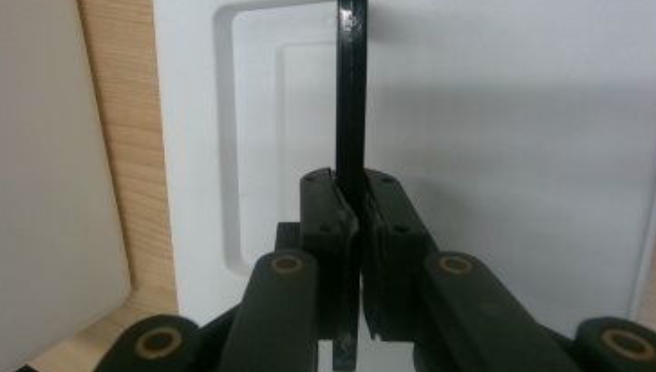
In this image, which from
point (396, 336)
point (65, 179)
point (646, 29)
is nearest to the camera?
point (396, 336)

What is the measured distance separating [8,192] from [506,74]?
0.217 meters

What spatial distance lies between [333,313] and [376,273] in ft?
0.040

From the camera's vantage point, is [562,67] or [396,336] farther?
[562,67]

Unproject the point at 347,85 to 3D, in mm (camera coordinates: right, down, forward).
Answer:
(4, -22, 87)

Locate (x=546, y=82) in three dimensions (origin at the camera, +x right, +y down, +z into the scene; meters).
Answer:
(0.070, -0.034, 0.128)

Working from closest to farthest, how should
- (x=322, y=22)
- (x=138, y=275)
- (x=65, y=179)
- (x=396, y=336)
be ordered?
(x=396, y=336) → (x=322, y=22) → (x=65, y=179) → (x=138, y=275)

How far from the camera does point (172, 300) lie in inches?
9.43

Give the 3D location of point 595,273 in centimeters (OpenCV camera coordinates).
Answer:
(9.2, 3.0, 13.9)

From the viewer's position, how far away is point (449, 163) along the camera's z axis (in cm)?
14.9

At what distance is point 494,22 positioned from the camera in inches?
5.12

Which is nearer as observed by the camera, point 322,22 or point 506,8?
point 506,8

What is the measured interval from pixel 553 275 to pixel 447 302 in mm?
101

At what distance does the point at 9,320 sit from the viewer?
178mm

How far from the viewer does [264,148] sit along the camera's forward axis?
6.90 inches

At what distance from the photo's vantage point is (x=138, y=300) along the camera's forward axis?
0.253m

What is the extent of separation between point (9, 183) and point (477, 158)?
0.205 m

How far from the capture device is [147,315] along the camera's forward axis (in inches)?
9.95

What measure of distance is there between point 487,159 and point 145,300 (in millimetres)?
222

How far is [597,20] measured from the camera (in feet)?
0.396

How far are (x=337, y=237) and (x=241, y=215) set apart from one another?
118 mm

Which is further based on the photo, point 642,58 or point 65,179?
point 65,179

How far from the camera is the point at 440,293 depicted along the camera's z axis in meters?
0.067
